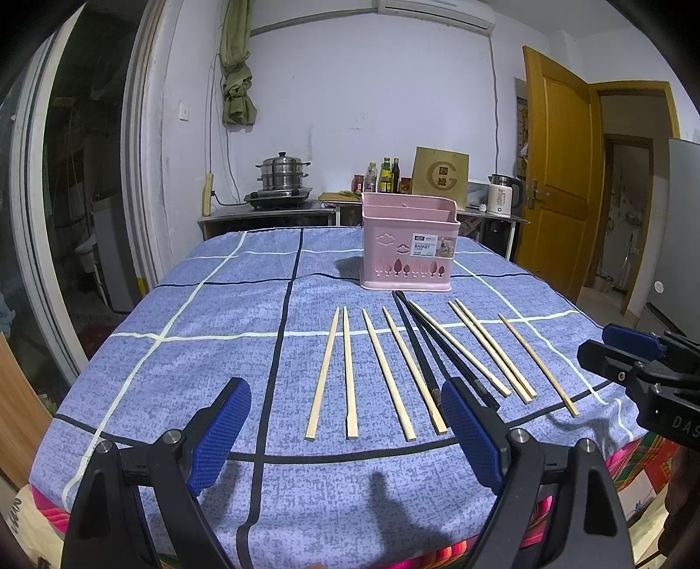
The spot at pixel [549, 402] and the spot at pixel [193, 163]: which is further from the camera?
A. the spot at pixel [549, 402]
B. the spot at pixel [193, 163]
B
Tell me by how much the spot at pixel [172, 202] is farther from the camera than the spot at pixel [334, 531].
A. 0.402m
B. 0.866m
B
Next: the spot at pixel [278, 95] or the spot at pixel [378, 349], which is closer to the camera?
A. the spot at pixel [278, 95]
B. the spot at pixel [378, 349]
B
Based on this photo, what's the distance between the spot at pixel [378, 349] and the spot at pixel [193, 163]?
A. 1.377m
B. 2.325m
A
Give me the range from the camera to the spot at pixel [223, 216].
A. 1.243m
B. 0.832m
A
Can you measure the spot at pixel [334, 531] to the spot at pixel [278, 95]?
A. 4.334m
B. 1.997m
B
